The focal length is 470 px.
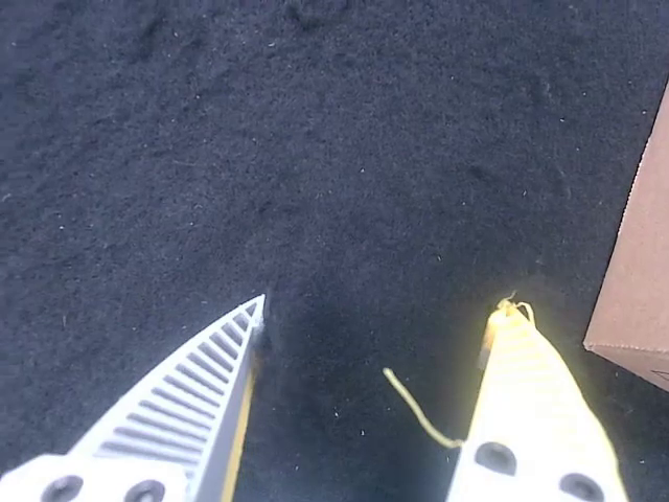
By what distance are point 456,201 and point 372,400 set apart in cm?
8.4

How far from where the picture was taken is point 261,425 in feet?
0.54

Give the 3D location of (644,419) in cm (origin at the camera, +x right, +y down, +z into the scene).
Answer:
(13.3, 7.3, 19.7)

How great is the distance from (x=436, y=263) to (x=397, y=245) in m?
0.02

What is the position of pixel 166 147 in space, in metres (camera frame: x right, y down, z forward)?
(-0.057, -0.035, 0.171)

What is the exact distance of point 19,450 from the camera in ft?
0.49

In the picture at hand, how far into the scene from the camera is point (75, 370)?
0.16m

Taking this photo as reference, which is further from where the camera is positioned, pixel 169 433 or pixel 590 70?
pixel 590 70

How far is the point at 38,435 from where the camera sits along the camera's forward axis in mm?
151

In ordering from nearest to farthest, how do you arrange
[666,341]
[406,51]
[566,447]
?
[566,447]
[666,341]
[406,51]

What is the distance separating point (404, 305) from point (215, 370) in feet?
0.32

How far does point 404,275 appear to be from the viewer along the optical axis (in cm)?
18.3

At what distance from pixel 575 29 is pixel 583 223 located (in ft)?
0.29

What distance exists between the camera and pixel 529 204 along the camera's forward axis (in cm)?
19.9

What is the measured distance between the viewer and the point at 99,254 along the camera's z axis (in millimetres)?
162

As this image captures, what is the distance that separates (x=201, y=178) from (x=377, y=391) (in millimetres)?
101

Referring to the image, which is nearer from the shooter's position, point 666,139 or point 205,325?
point 205,325

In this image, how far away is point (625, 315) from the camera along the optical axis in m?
0.18

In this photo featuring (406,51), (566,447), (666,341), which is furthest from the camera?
(406,51)

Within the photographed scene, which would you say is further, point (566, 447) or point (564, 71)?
point (564, 71)

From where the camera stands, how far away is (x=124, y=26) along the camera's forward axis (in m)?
0.17

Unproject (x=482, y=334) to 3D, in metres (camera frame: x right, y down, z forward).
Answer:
(0.062, 0.035, 0.186)

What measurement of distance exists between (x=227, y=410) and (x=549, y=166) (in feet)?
0.56
